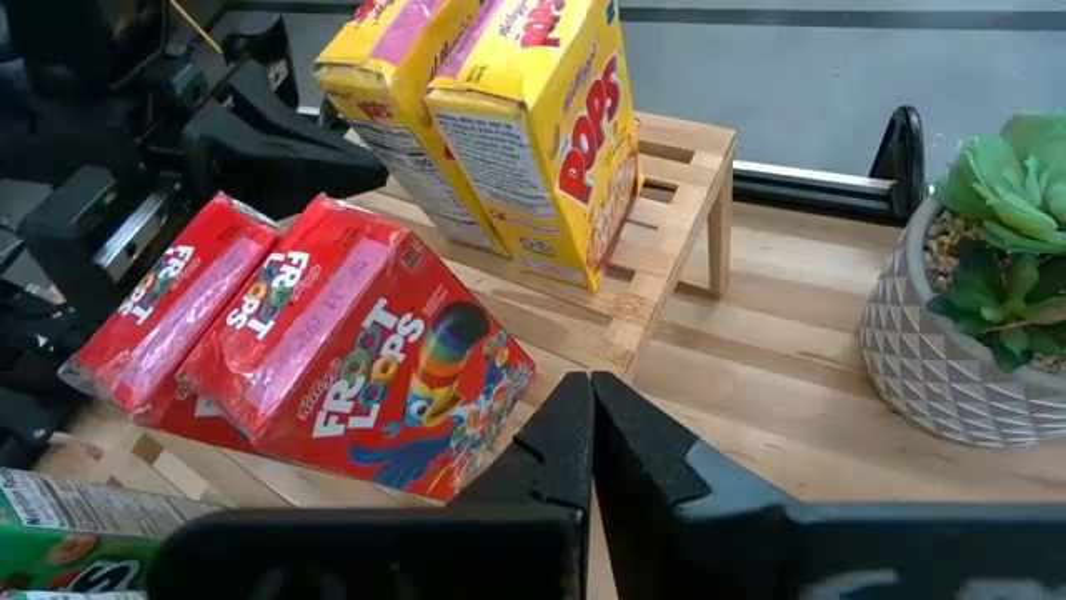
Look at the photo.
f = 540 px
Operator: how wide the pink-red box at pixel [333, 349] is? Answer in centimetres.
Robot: Just about 7.3 centimetres.
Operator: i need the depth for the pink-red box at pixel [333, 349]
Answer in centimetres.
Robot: Approximately 14.9 centimetres.
